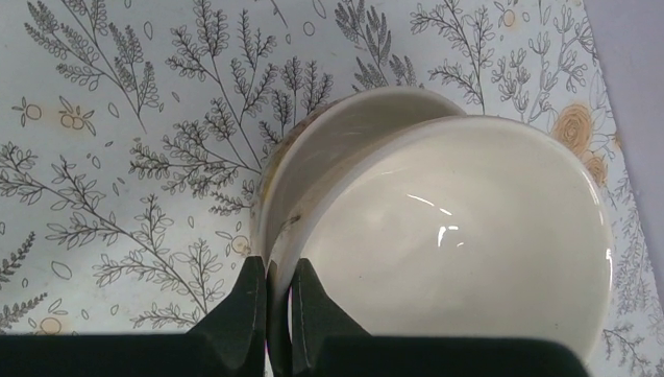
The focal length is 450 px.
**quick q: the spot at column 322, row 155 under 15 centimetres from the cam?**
No.

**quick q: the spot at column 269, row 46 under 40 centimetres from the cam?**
Yes.

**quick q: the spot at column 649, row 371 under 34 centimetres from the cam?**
No.

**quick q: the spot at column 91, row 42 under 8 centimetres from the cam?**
No.

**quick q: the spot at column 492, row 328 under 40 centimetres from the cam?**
Yes.

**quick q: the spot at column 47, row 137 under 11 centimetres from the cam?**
No.

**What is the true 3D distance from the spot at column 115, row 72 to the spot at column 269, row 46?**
7.1 centimetres.

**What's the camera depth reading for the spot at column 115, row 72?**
18.3 centimetres.

